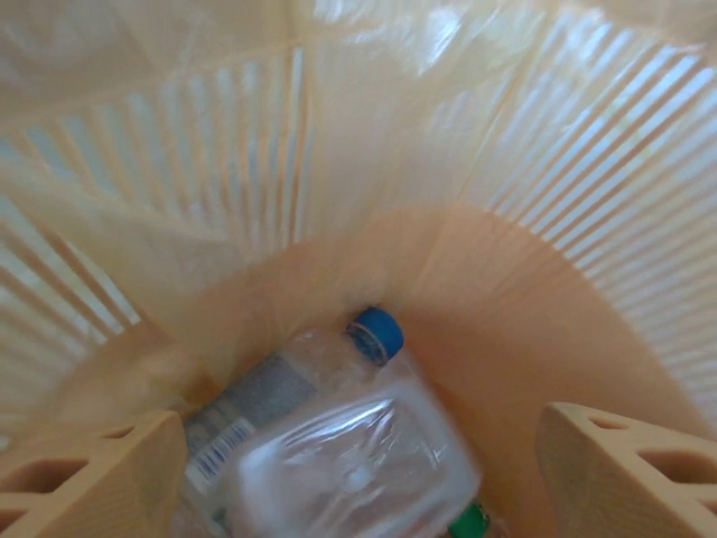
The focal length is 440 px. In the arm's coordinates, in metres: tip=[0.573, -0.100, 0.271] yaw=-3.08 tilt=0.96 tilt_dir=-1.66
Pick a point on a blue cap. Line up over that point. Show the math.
Blue cap: at (374, 331)
Spot straight below the gripper: (301, 462)
Offset right in the image ≈ 0.039 m
Offset up in the image ≈ 0.072 m
Image right, in the arm's axes = (cos(yaw), sin(yaw)) = (cos(-3.08), sin(-3.08)) = (-0.998, -0.062)
Image up, in the arm's axes = (-sin(yaw), cos(yaw)) = (0.062, -0.998)
Move = offset right * image right + offset up * image up = 0.039 * (-0.998, -0.062) + 0.072 * (0.062, -0.998) = (-0.034, -0.074) m
Goal = tip + move = (0.573, -0.100) + (-0.034, -0.074) = (0.539, -0.174) m
Distance to move = sqrt((-0.034)^2 + (-0.074)^2) = 0.081 m
Lined up before the move (within 0.02 m)? 0.081 >= 0.02, so no
